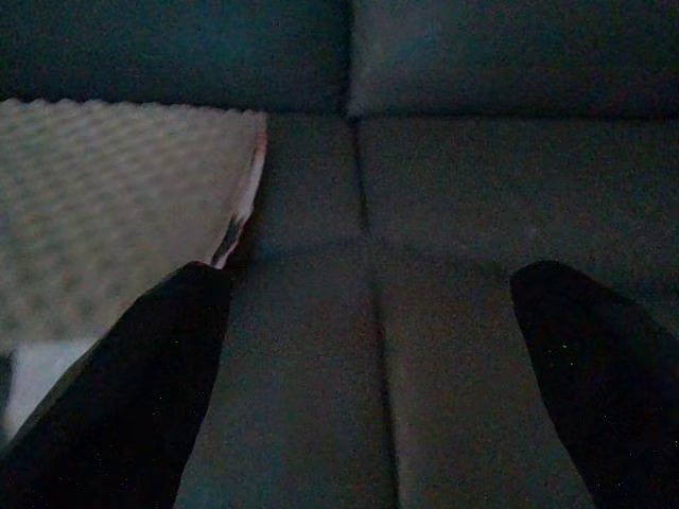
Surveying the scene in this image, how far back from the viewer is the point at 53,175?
0.938ft

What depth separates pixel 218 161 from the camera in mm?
315

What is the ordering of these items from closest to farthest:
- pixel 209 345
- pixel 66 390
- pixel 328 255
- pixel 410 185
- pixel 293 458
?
1. pixel 66 390
2. pixel 209 345
3. pixel 293 458
4. pixel 328 255
5. pixel 410 185

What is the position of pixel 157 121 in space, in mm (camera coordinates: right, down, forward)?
(-148, -105, 348)

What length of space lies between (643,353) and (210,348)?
74mm

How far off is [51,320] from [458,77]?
501 mm

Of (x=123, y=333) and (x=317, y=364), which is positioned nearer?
(x=123, y=333)

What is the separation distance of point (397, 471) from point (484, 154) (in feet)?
1.15

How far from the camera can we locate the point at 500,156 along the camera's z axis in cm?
46.4

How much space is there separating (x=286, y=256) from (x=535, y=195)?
0.25 m

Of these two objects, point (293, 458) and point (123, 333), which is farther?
point (293, 458)

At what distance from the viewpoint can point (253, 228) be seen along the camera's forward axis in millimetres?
345

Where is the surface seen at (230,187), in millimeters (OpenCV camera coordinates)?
(-75, -44, 297)

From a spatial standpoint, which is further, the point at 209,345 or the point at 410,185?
the point at 410,185

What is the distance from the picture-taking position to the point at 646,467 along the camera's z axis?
0.197 ft

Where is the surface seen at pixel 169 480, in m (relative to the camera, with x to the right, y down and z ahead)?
(-0.027, 0.036, 0.067)

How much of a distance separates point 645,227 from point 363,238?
26.6 cm

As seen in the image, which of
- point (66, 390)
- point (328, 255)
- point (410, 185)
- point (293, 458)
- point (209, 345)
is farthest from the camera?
point (410, 185)

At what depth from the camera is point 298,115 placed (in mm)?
526

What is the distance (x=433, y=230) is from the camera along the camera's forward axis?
0.37 m

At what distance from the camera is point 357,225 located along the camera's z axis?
365mm

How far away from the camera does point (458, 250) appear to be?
35.3 centimetres
